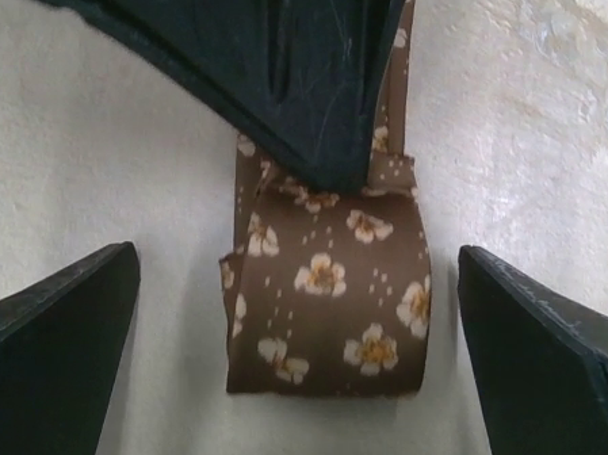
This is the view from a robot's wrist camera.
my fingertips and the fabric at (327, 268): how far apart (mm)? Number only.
31
